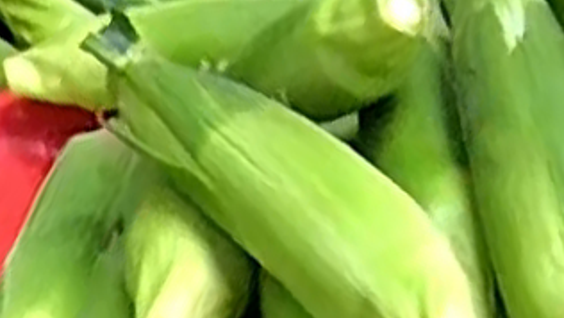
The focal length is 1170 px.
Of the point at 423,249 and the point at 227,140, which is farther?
the point at 227,140

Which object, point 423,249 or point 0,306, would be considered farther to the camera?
point 0,306

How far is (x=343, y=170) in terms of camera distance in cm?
43.4

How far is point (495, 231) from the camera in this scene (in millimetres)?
466

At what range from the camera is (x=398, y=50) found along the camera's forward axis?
0.49 metres

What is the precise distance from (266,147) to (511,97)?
4.10 inches

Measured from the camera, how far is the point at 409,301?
39.9cm

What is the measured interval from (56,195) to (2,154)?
0.311 ft

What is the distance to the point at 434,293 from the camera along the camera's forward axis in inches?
16.02

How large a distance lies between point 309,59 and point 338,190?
115 mm

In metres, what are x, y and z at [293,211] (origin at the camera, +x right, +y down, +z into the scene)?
(0.004, 0.019, 0.429)

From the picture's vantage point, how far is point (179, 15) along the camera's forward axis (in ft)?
2.17

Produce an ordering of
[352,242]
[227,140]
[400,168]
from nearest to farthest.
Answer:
[352,242], [227,140], [400,168]

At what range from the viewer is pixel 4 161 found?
0.70m

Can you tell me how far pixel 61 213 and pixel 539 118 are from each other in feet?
0.89

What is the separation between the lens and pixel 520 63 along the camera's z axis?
0.48 m

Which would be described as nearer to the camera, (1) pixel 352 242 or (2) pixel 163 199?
(1) pixel 352 242

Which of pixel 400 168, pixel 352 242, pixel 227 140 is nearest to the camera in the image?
pixel 352 242

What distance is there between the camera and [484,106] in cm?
48.1

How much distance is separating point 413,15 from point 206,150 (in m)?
0.10

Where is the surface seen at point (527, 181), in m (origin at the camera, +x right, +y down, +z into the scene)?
(0.097, 0.009, 0.459)

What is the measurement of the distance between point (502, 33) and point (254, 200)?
0.443ft

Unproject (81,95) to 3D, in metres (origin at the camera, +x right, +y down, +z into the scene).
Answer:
(-0.116, -0.036, 0.681)
